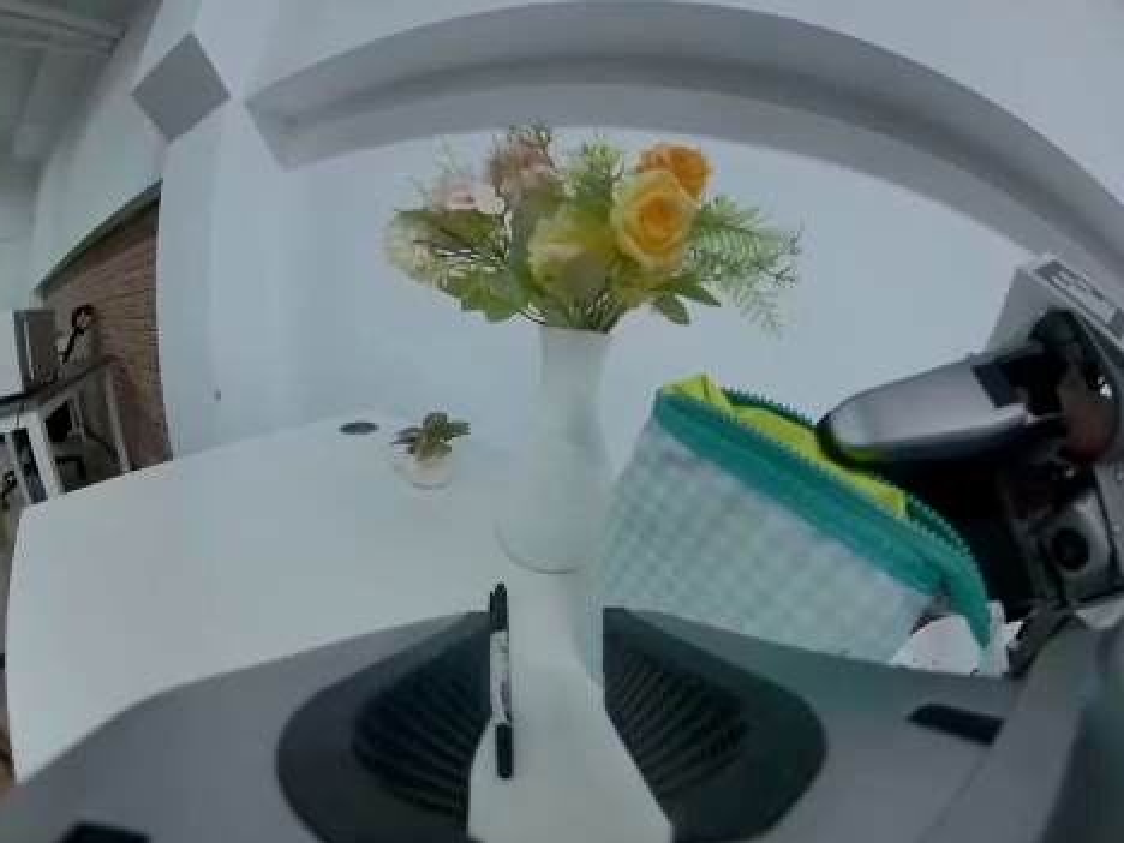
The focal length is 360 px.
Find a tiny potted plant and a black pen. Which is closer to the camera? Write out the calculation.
Tiny potted plant: at (428, 443), depth ≈ 40.0 cm
Black pen: at (495, 596), depth ≈ 25.9 cm
Comparison: 25.9 < 40.0
Closer: black pen
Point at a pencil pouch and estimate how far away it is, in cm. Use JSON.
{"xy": [736, 529], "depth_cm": 11.5}
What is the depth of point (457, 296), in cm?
25.2
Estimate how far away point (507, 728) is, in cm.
16.2
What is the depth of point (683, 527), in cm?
13.4
